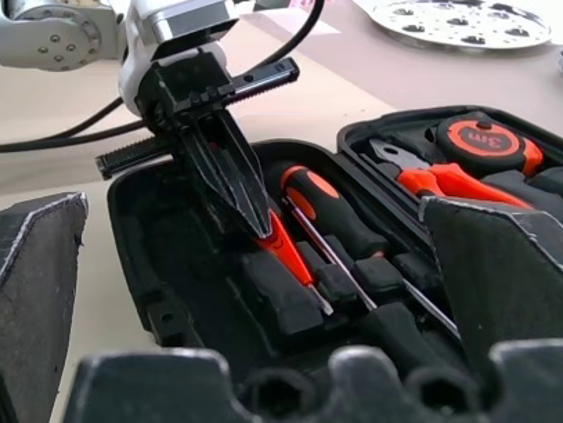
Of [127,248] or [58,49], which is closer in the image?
[127,248]

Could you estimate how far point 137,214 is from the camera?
0.938ft

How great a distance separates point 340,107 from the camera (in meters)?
0.464

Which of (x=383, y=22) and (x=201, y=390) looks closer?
(x=201, y=390)

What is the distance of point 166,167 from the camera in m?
0.305

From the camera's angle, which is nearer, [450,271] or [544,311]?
[544,311]

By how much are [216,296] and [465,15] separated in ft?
1.851

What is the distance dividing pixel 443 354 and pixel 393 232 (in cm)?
7.3

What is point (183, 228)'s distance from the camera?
28.9cm

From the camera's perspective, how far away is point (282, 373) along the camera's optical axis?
0.052 metres

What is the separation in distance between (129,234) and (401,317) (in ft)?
0.429

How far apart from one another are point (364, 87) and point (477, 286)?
43.8 cm

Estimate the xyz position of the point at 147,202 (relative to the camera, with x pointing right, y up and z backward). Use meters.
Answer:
(-0.074, 0.005, -0.296)

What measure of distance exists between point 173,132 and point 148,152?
2.0 centimetres

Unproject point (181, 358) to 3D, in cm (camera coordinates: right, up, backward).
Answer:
(-1.0, -1.4, -5.2)

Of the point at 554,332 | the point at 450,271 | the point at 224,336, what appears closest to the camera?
the point at 554,332

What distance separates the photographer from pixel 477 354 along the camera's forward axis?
0.292 ft

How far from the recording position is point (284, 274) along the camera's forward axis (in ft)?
0.819

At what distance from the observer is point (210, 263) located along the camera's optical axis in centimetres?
27.2

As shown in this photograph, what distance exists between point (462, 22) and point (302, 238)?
0.488 metres

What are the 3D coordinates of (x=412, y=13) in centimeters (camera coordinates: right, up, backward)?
(16.1, 24.7, -68.8)

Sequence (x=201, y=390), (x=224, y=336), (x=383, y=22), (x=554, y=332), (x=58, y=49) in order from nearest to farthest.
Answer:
1. (x=201, y=390)
2. (x=554, y=332)
3. (x=224, y=336)
4. (x=58, y=49)
5. (x=383, y=22)

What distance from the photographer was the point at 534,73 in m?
0.566
